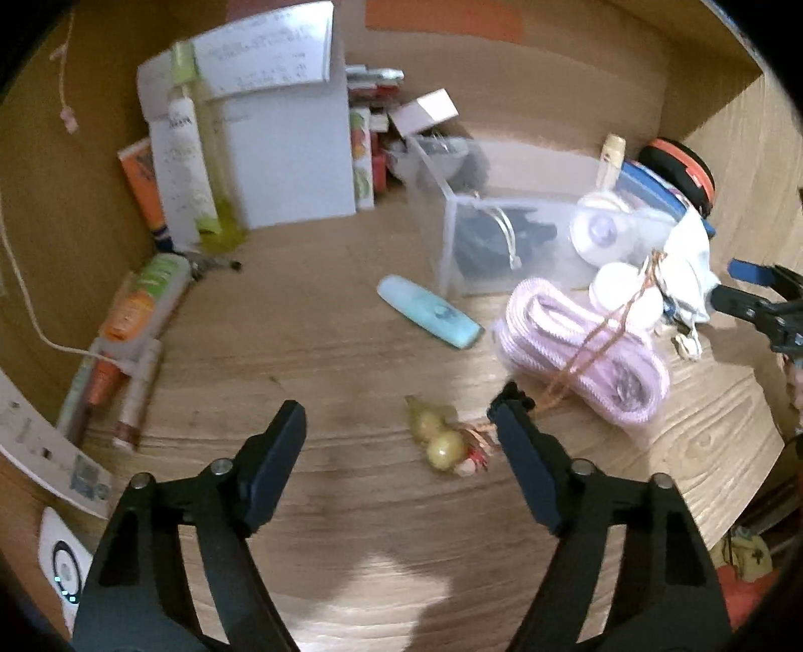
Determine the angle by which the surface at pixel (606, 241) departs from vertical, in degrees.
5°.
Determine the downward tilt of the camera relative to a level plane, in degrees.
47°.
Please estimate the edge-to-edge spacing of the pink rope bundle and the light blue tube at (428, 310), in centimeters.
1.0 centimetres.
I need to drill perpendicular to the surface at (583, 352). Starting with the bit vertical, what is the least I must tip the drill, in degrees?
13°.
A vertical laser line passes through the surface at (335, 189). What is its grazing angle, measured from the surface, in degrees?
2°.
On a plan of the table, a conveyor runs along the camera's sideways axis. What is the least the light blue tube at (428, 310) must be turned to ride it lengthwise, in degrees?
41°.
